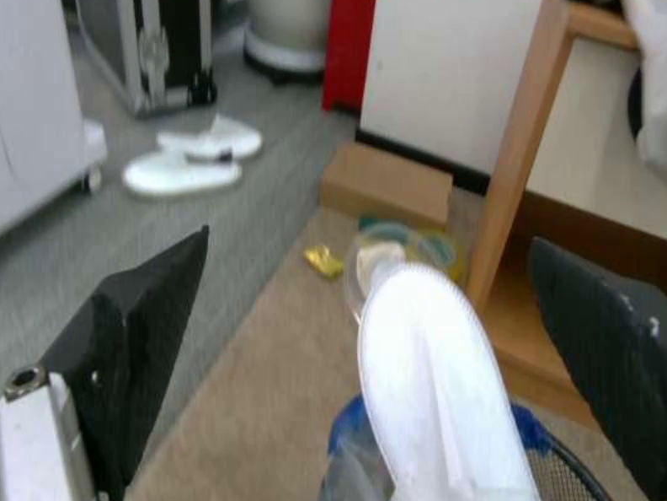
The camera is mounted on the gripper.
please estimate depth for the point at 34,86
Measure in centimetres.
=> 70.4 cm, roughly.
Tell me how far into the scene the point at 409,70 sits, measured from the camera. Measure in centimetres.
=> Looks like 103.0 cm.
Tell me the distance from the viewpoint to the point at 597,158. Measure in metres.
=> About 0.469 m from the camera.
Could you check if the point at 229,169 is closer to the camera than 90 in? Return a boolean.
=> true
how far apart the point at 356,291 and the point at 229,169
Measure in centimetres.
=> It comes to 42.9 cm.
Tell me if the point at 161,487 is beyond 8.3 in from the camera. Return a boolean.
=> true
